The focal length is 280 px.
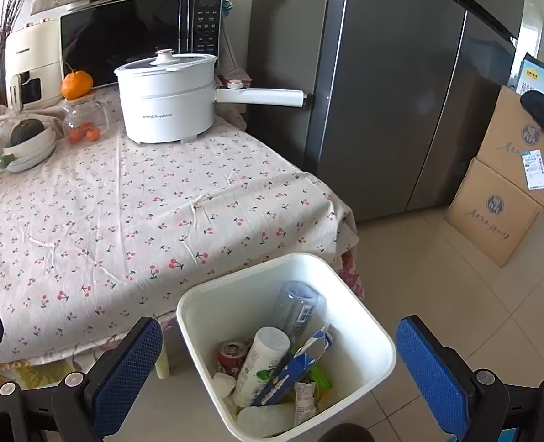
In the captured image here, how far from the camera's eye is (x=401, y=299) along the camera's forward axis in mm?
676

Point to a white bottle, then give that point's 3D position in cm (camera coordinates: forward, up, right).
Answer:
(261, 362), at (36.0, -19.9, -1.7)

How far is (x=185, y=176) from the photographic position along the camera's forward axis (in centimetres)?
47.4

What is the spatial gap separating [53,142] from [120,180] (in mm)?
318

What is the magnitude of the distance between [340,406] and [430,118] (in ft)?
2.54

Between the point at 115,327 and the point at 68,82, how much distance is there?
0.57m

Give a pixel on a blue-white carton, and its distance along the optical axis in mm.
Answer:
(302,362), 344 mm

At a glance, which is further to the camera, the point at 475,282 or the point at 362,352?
the point at 475,282

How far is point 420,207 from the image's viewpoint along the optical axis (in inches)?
37.51

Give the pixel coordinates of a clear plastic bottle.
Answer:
[297, 310]

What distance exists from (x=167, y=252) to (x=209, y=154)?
27.2 centimetres

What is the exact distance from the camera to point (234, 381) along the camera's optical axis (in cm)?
40.8

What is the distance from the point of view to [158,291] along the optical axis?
31.3 cm

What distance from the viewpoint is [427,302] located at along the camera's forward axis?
67.1 cm

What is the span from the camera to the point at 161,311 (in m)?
0.33

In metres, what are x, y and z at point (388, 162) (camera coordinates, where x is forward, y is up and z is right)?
(0.730, 0.168, 0.323)

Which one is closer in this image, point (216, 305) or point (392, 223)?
point (216, 305)

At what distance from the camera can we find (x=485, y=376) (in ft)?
0.18

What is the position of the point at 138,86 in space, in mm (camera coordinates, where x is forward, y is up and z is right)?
(468, 268, -264)

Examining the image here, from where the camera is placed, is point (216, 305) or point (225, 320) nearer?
point (216, 305)

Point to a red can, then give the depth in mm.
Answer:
(232,354), 431 mm
